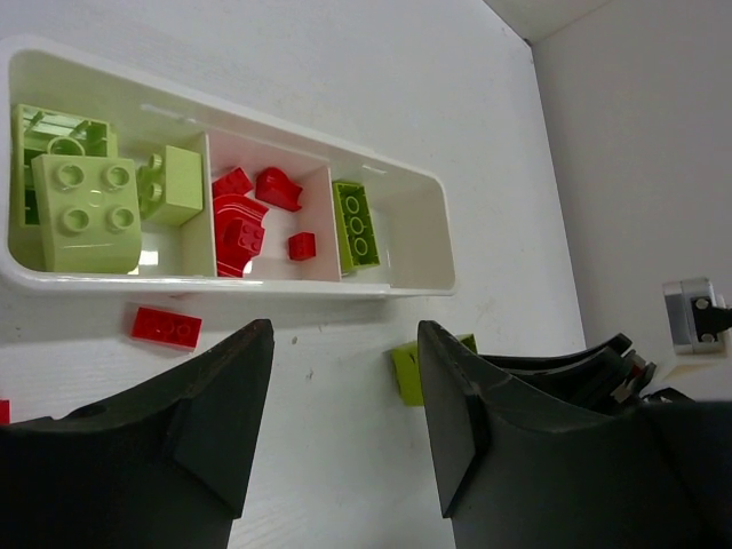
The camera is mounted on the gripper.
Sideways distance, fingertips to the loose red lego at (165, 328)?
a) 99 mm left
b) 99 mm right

a

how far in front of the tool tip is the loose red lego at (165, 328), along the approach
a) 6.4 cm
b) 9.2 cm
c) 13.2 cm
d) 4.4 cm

d

